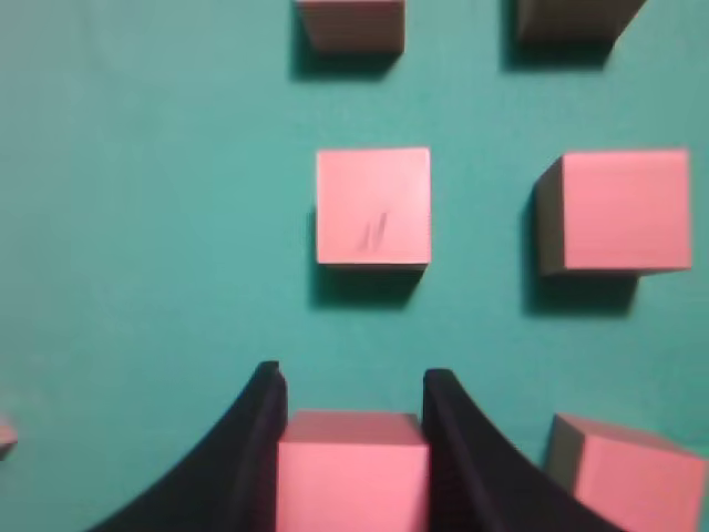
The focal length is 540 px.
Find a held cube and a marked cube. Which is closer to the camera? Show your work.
Held cube: at (351, 471), depth ≈ 10.3 cm
Marked cube: at (372, 207), depth ≈ 14.5 cm
Compare the depths: 10.3 < 14.5
Closer to the camera: held cube
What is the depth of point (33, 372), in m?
0.19
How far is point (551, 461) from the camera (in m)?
0.16
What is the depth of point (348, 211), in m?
0.15
